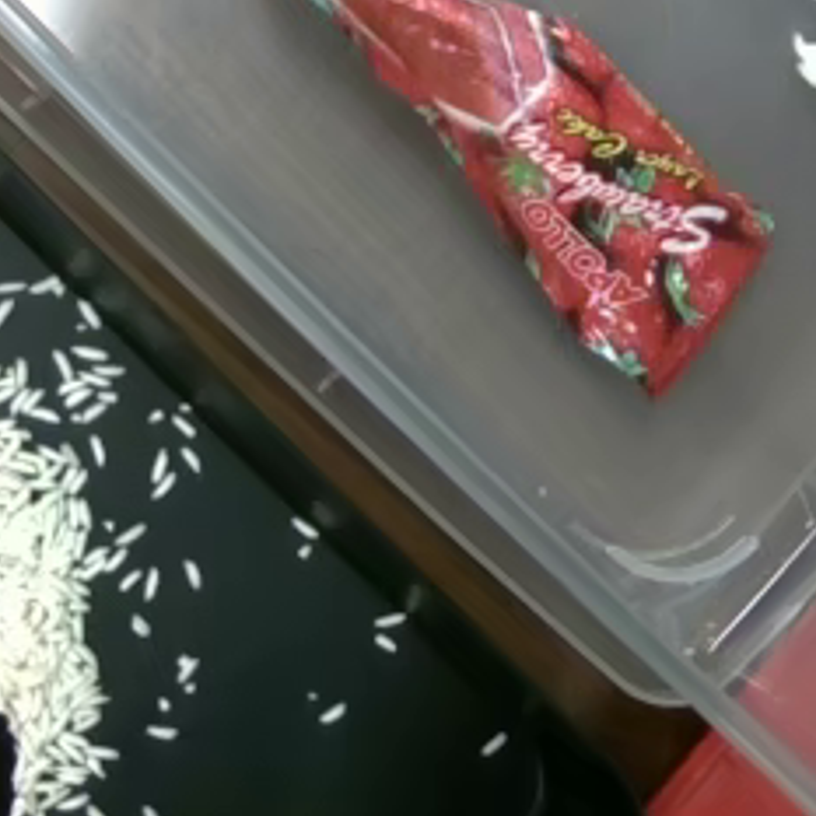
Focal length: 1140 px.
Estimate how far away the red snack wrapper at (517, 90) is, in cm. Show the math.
True size ≈ 4.1 cm
Edges: (452, 156), (576, 32)
Size in the image = √((576 - 452)² + (156 - 32)²) = 175 px
Distance from the camera = focal length × true size / size in the image = 1140 × 4.1 / 175 = 26.7 cm
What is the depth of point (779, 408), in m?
0.284
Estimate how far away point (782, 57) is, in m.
0.290
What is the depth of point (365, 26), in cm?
24.4
